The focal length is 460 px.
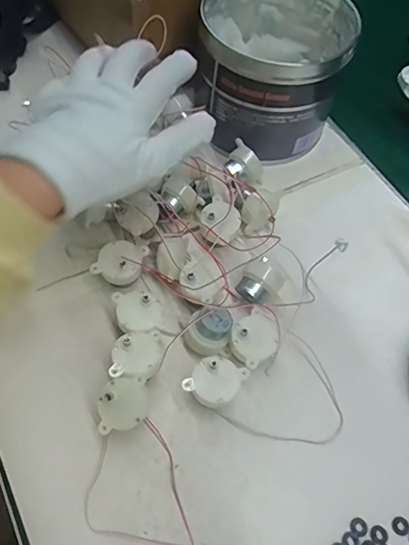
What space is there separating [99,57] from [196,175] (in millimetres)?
115

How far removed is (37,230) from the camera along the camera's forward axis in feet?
0.91

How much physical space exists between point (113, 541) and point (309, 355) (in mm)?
181

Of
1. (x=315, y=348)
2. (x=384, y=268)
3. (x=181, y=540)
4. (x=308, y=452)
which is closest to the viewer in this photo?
(x=181, y=540)

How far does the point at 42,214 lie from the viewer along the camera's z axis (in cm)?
27.4

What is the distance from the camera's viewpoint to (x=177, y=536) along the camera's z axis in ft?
0.90

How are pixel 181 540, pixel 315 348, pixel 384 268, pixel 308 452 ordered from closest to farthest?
pixel 181 540
pixel 308 452
pixel 315 348
pixel 384 268

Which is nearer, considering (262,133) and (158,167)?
(158,167)

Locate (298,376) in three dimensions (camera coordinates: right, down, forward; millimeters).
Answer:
(67, 75, 334)

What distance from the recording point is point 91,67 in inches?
13.32

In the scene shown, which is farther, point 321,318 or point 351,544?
point 321,318

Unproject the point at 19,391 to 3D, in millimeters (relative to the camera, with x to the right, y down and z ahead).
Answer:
(-128, 82, 309)

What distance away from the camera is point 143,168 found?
0.30 meters

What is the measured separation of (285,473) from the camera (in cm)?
30.1

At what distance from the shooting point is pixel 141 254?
0.35 metres

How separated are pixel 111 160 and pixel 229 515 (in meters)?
0.23

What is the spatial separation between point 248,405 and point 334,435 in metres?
0.06

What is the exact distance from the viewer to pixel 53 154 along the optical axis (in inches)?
11.05

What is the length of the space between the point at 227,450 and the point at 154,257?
148 mm

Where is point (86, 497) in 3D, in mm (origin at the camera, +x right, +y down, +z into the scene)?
(-74, 141, 281)

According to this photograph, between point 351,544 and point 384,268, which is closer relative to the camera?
point 351,544

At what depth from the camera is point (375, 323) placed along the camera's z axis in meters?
0.36
